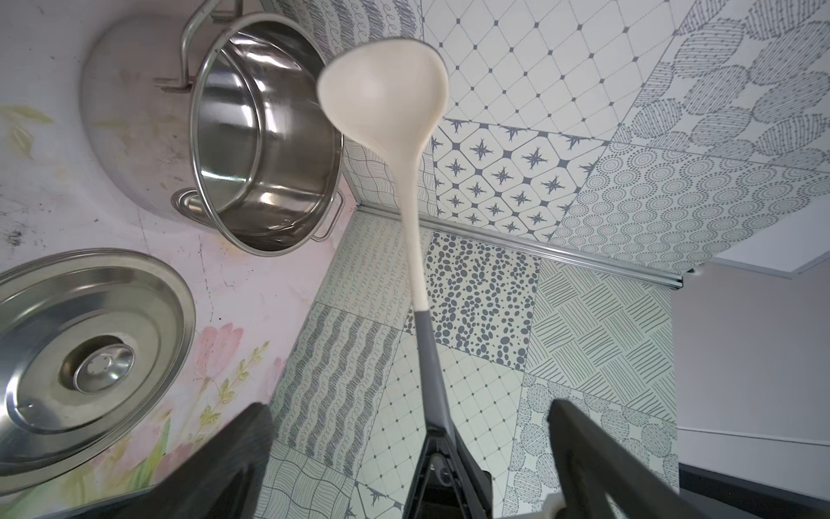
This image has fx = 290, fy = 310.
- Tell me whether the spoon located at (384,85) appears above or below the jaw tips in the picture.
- above
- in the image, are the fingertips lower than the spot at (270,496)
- no
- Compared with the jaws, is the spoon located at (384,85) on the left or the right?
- left
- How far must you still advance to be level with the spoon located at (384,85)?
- 0.130 metres
